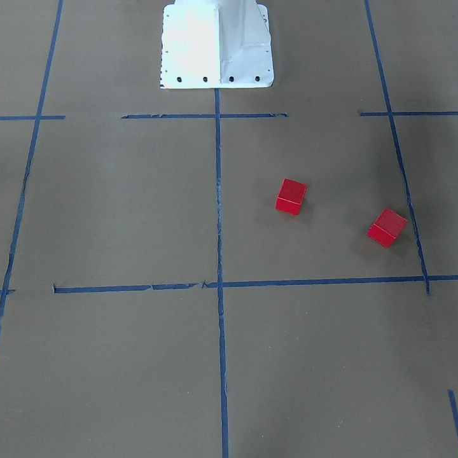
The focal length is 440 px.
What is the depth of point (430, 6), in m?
1.184
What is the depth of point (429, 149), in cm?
98.4
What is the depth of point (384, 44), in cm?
111.5
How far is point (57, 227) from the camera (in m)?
0.871
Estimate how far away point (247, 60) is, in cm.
105.5
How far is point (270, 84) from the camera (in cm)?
103.4
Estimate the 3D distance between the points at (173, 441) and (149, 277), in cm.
29.2
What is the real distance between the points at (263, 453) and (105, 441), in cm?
26.1
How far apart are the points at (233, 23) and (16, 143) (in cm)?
53.9
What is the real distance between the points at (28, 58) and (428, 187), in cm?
96.9
